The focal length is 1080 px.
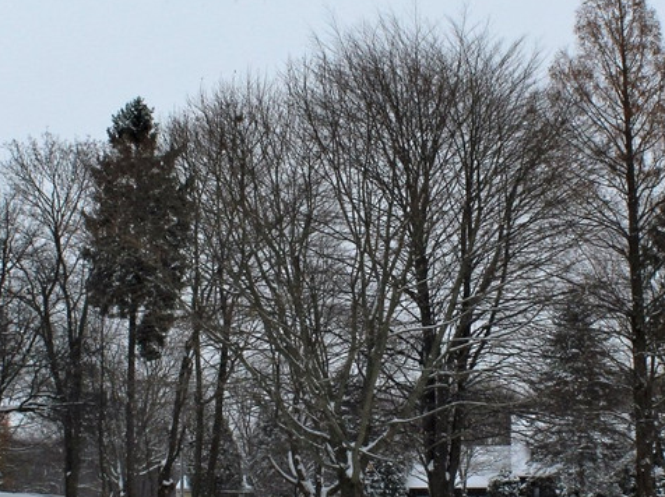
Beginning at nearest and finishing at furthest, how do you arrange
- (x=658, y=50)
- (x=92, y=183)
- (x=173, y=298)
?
(x=658, y=50) → (x=173, y=298) → (x=92, y=183)

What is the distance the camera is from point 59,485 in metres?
79.5

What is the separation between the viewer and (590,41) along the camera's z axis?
27605 millimetres

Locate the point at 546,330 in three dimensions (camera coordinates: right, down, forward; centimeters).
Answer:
(556, 212, 2767)

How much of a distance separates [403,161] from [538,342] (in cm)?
588

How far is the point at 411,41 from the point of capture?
2902 cm

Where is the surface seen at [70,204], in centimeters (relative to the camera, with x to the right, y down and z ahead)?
(-1079, -180, 4504)

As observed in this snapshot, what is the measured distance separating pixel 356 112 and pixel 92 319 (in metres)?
25.4

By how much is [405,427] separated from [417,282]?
4.67 meters

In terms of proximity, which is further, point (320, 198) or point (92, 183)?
point (92, 183)

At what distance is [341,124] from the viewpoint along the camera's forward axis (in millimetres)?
28521

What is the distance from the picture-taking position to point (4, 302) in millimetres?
45206

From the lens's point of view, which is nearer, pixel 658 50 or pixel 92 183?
pixel 658 50

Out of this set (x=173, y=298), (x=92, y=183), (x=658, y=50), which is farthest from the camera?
(x=92, y=183)

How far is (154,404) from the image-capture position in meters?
52.2

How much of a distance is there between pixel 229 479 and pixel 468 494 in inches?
570

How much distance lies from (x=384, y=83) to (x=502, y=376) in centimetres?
828

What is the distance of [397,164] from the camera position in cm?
2838

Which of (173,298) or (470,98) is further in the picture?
(173,298)

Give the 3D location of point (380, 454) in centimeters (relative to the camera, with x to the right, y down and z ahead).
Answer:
(132, 562, 2919)

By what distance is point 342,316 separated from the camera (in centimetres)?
2905

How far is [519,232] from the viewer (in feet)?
91.3

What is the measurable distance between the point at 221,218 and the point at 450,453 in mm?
10413
